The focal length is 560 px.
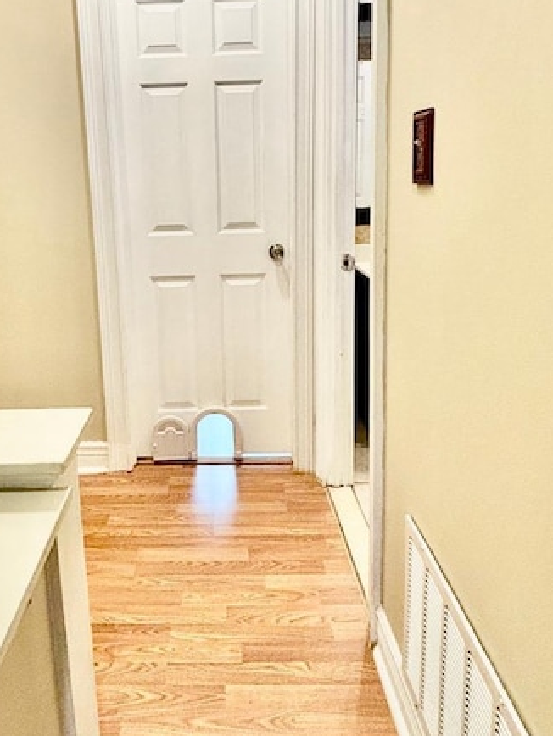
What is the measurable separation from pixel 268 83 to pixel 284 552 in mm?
1701

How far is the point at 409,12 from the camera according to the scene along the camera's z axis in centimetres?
109

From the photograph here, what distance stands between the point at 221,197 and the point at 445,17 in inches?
53.3

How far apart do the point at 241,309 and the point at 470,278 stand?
1494 millimetres

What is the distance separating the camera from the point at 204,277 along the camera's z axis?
7.53 feet

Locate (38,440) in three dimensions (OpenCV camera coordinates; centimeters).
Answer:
(-37, 10, 86)

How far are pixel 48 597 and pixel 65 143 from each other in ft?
5.65

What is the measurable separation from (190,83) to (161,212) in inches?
20.4

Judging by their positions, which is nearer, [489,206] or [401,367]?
[489,206]

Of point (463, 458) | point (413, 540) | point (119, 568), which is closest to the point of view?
point (463, 458)

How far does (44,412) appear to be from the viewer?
0.94 meters

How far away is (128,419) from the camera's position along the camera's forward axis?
95.7 inches

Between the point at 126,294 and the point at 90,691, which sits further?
the point at 126,294

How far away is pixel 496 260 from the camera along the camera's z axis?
0.87m

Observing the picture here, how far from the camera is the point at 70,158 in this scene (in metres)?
2.02

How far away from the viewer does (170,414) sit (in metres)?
2.50

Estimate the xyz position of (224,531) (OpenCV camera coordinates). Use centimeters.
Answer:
(-21, 56, 216)

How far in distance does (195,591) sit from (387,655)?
61 cm

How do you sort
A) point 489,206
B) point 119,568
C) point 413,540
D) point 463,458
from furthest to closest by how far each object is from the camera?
point 119,568 > point 413,540 > point 463,458 > point 489,206

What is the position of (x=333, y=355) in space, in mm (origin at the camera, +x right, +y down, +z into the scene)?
(201, -78, 2220)

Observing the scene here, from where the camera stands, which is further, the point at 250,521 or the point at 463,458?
the point at 250,521

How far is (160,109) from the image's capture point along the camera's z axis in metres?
2.02

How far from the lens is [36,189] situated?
205 centimetres
